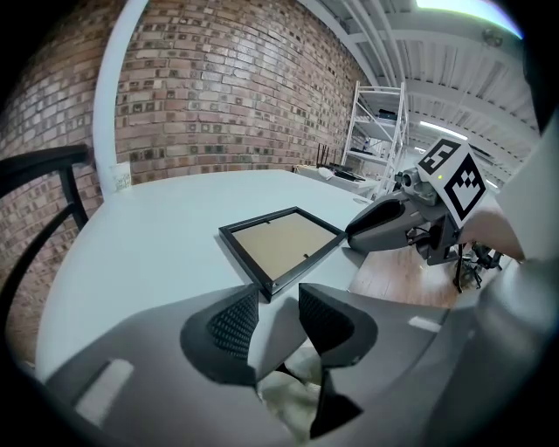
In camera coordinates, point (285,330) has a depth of 78mm.
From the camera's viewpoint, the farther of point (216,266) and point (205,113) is point (205,113).
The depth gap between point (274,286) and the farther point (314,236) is 80mm.
